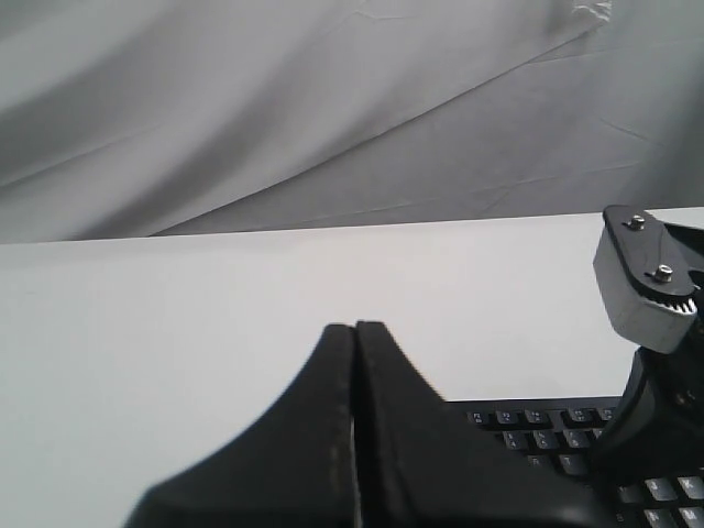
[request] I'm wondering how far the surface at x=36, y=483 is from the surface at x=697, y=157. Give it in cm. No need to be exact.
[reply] 79 cm
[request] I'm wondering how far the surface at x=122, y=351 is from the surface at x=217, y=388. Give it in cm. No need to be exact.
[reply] 9 cm
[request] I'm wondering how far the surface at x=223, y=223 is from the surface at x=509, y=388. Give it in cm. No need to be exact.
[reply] 58 cm
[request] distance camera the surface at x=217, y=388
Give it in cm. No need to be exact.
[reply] 34 cm
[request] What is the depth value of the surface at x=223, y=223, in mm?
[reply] 795 mm
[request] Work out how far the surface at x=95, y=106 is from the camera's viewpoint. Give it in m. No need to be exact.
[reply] 0.70 m
